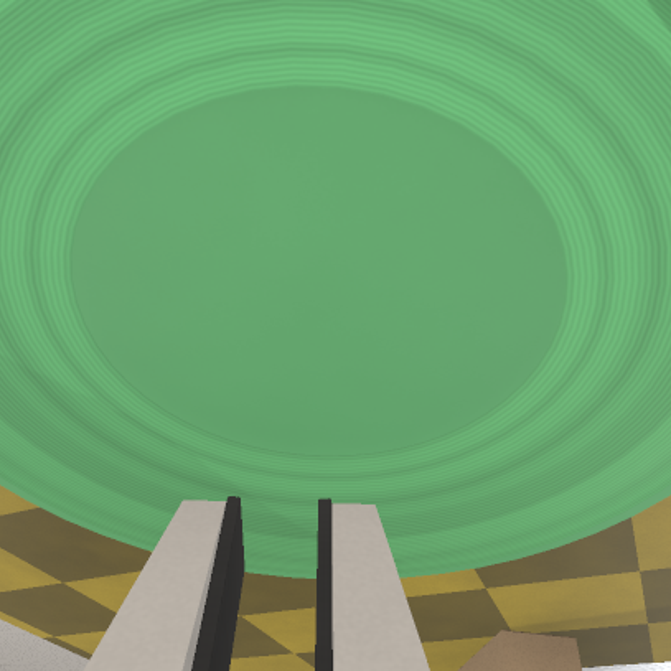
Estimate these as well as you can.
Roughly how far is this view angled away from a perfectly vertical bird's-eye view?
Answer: ~46 deg
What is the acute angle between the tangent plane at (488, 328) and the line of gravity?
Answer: ~90 deg
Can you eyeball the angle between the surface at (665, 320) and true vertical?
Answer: ~62 deg
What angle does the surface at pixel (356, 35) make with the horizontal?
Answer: ~26 deg
